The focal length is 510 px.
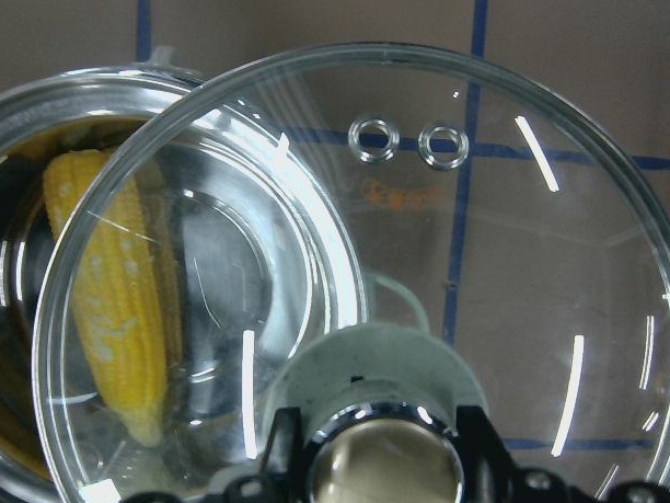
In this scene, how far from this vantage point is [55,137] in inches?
10.22

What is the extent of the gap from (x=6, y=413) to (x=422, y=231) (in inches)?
11.62

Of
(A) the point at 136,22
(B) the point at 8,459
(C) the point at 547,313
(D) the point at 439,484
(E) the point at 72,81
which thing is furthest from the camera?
(C) the point at 547,313

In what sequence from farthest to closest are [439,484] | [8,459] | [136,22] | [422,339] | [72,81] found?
1. [136,22]
2. [8,459]
3. [72,81]
4. [422,339]
5. [439,484]

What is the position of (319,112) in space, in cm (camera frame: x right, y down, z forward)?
(-1.2, -10.1, 37.1)

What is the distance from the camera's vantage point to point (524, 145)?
15.27 inches

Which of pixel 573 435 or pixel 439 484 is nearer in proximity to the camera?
pixel 439 484

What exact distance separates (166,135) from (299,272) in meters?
0.131

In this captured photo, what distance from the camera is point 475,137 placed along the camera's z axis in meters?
0.385

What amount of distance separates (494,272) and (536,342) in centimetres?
7.0

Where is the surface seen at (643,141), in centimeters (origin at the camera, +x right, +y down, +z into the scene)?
(24.3, -8.6, 39.7)

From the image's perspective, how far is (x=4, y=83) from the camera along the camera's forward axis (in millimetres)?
354

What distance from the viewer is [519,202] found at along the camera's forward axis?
395mm

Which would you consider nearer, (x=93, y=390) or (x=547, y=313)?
(x=93, y=390)

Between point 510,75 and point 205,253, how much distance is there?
0.650 feet

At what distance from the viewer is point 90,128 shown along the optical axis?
263 millimetres

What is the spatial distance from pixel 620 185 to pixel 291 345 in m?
0.207

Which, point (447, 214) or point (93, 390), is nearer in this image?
point (93, 390)

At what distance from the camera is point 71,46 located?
13.93 inches

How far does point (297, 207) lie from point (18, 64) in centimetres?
23.8

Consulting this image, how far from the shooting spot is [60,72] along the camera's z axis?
356 millimetres

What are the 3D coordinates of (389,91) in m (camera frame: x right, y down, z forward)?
(0.040, -0.118, 0.375)

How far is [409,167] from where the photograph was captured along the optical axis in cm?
38.4
